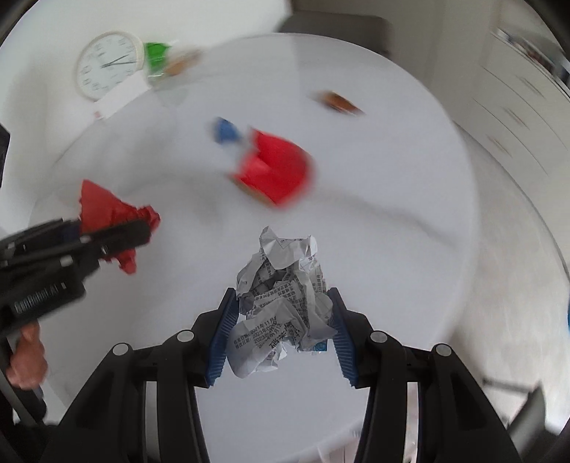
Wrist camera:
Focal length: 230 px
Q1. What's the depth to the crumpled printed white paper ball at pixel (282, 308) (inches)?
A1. 3.9in

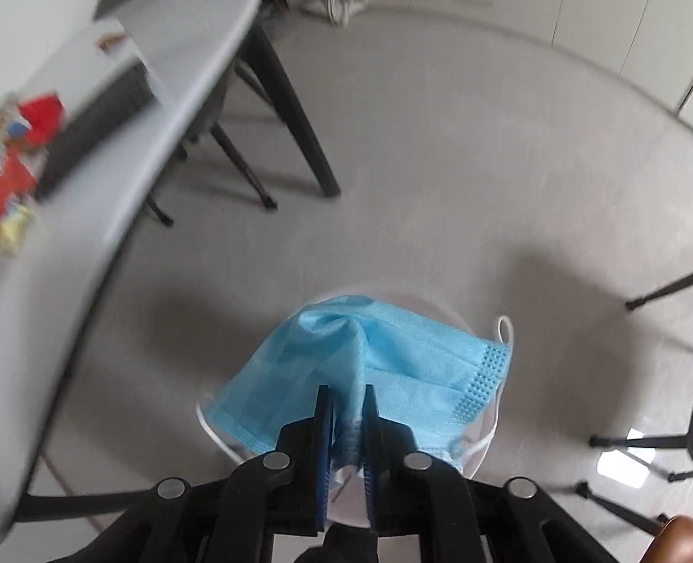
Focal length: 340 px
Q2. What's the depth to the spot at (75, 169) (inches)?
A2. 7.5in

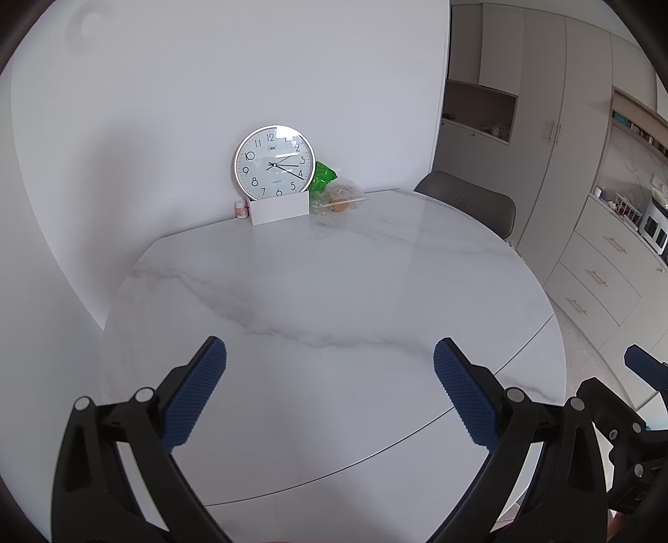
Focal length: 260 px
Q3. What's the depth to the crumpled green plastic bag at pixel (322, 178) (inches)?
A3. 32.4in

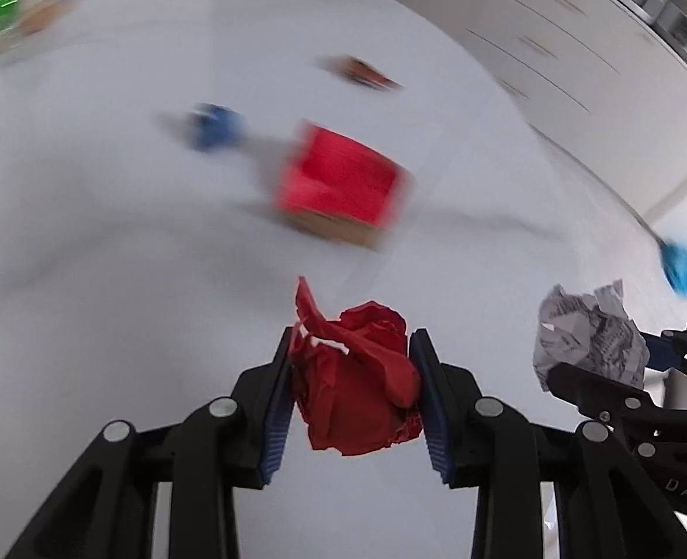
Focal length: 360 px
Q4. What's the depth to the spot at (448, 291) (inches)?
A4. 11.0in

